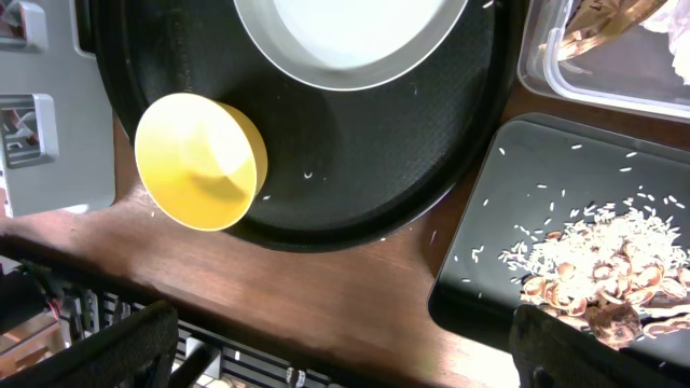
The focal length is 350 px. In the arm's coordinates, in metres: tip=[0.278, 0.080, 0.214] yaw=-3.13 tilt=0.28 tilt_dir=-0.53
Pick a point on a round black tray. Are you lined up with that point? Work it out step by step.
Round black tray: at (374, 149)
Where the gripper would land: (405, 164)
Offset right in the picture ≈ -0.028 m
Offset up in the picture ≈ 0.011 m
Picture right, in the arm's axes = (cos(yaw), sin(yaw)) = (cos(-3.13), sin(-3.13)) = (-1.000, -0.012)
Picture up, in the arm's axes = (-sin(yaw), cos(yaw)) = (0.012, -1.000)
Move = offset right × picture right + offset up × picture up = -0.028 × (-1.000, -0.012) + 0.011 × (0.012, -1.000) = (0.028, -0.011) m
New position = tip + move = (0.278, 0.080) + (0.028, -0.011) = (0.306, 0.069) m
Length of the move = √(0.028² + (-0.011)²) = 0.030 m
Lined up (within 0.02 m)? 0.030 ≥ 0.02, so no
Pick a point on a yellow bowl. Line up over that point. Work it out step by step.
Yellow bowl: at (199, 149)
Where the gripper would land: (405, 164)
Offset right in the picture ≈ -0.198 m
Offset up in the picture ≈ 0.005 m
Picture right, in the arm's axes = (cos(yaw), sin(yaw)) = (cos(-3.13), sin(-3.13)) = (-1.000, -0.012)
Picture up, in the arm's axes = (-sin(yaw), cos(yaw)) = (0.012, -1.000)
Move = offset right × picture right + offset up × picture up = -0.198 × (-1.000, -0.012) + 0.005 × (0.012, -1.000) = (0.198, -0.003) m
New position = tip + move = (0.278, 0.080) + (0.198, -0.003) = (0.476, 0.077) m
Length of the move = √(0.198² + (-0.003)²) = 0.198 m
Lined up to begin with (within 0.02 m)? 0.198 ≥ 0.02, so no
